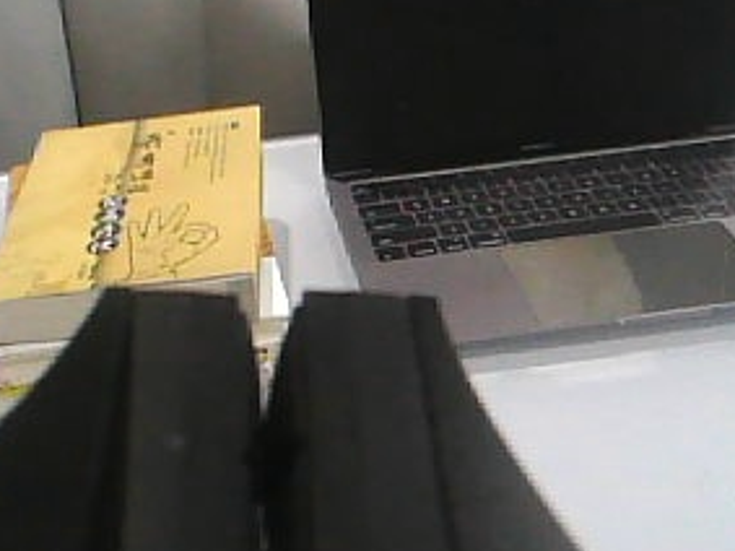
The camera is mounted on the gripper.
how far away is the spot at pixel column 305, row 536 from the spot at pixel column 164, row 500
Measure in millimeters. No need to be exact.

It's about 10 mm.

Using depth, how far is the spot at pixel column 575, row 427 from the spot at pixel column 442, row 149 (millimeters)? No need to be exact.

278 mm

Tell me how far into the scene the spot at pixel column 302, row 352 sits, measured from the camera. Measure in millimeters. No need to be exact.

Looks like 104 mm.

